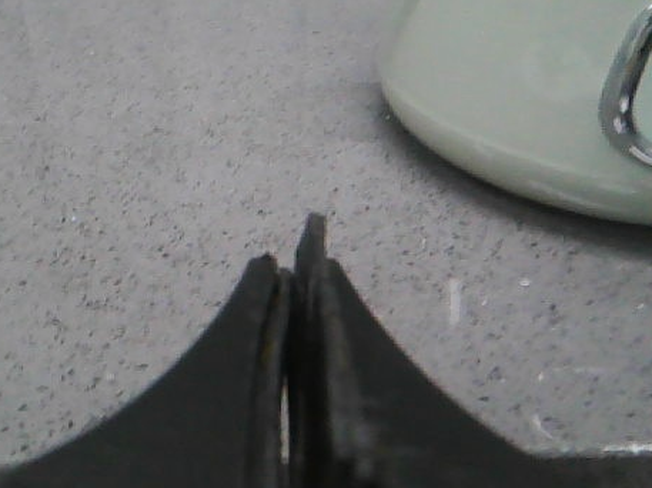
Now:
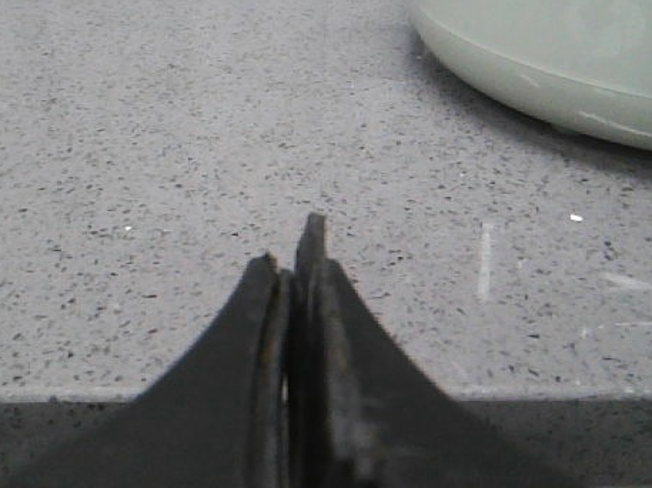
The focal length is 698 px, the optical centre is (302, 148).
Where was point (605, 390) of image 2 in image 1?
[544, 449]
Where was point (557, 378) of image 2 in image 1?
hidden
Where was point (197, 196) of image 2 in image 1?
[182, 265]
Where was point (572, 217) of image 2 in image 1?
[522, 282]
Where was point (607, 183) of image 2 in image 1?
[554, 247]
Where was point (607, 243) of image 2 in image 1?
[551, 307]
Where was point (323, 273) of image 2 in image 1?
on the gripper
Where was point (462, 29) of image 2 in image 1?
[425, 102]
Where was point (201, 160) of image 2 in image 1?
[186, 228]
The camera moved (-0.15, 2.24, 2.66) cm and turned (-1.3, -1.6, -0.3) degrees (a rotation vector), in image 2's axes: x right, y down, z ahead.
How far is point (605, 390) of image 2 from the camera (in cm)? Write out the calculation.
Match in image 1: (544, 449)
Lens distortion: small
With the camera's turn undone = (544, 449) rotated by (1.3, 1.6, 0.3) degrees = (562, 435)
Disparity in y = 435 - 390 = 45 px
Pixels from centre = 435 - 148 = 287 px
Depth = (focal length · move down - pixels from centre · move ahead) / disparity = (698 · 2.24 - 287 · 2.66) / 45 = (1563.52 - 763.42) / 45 = 800.1 / 45 = 17.8 cm
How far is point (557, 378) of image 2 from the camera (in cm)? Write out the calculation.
Match in image 1: hidden, so can't triangulate
Estimated depth ≈ 18.5 cm
